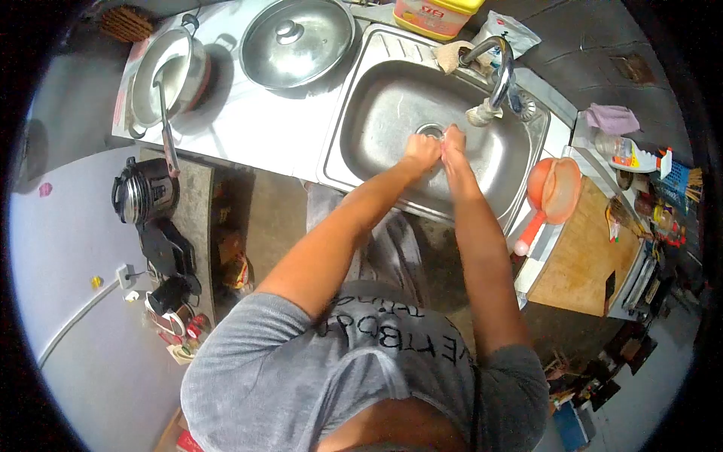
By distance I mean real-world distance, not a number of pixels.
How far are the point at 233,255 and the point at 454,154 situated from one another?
146.1 centimetres

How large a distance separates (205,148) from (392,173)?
52.3cm

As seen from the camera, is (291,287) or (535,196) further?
(535,196)

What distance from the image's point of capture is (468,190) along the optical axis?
394 mm

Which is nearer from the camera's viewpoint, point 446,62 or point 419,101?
point 446,62

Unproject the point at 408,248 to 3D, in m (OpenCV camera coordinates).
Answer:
(0.136, 0.066, 0.703)

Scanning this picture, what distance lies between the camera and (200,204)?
82.8cm

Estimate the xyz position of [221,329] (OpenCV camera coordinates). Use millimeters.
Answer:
(-122, 88, 156)

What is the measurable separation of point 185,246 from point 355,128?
0.995m

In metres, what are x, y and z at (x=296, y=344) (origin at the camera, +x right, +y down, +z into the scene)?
(-0.056, 0.098, 0.169)

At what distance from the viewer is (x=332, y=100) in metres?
0.463

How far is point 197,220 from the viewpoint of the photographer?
2.813 ft

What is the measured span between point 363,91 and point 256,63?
29.2 centimetres

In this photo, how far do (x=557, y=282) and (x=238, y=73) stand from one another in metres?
1.156

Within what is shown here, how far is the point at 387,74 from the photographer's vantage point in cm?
52.6

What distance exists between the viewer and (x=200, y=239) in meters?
0.884

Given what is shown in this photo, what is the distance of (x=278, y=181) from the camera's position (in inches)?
51.58

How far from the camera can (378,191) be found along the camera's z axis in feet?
1.135

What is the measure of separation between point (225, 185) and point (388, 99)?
1071 millimetres

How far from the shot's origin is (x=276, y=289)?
0.664 ft

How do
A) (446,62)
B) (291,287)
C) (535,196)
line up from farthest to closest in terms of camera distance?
(535,196)
(446,62)
(291,287)

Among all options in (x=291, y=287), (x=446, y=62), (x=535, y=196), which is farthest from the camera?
(x=535, y=196)
